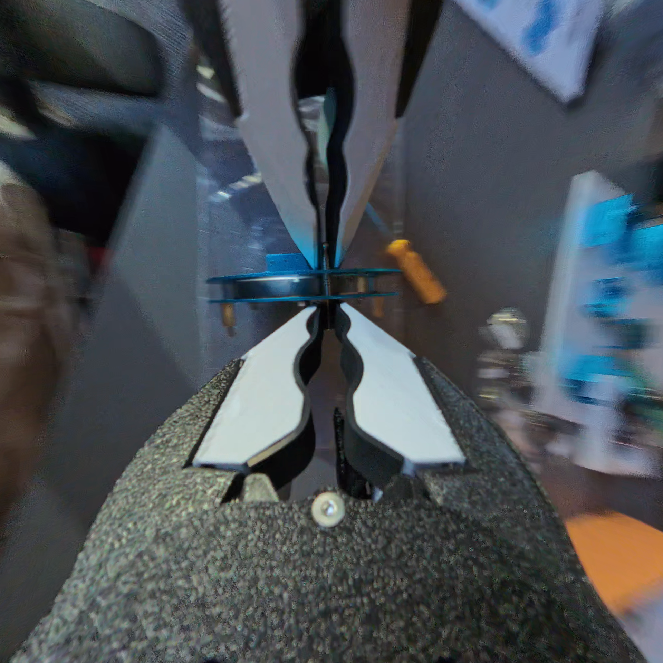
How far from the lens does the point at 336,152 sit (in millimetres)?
113

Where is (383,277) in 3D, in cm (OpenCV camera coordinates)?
(5.0, -5.2, 26.7)

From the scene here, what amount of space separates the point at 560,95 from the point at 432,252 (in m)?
0.284

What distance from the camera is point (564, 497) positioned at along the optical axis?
0.342 meters

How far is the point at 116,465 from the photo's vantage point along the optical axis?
0.205 m

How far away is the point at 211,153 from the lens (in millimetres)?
217

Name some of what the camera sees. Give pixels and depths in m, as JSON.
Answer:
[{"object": "yellow-handled screwdriver", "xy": [416, 270], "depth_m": 0.265}, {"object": "plastic sheet", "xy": [229, 201], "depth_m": 0.223}]

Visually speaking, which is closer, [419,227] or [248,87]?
[248,87]

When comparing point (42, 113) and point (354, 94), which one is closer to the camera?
point (354, 94)

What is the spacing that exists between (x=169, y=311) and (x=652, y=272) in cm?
61.1

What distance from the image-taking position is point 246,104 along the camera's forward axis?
9.5cm

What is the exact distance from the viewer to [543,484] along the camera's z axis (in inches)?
13.03

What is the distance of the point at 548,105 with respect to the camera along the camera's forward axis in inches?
13.33

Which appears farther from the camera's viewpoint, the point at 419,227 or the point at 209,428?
the point at 419,227

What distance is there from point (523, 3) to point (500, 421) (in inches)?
18.76

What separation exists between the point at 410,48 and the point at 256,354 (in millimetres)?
123

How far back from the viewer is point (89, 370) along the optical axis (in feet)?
0.648

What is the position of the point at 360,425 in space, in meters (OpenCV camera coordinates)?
(0.007, 0.024, 0.072)
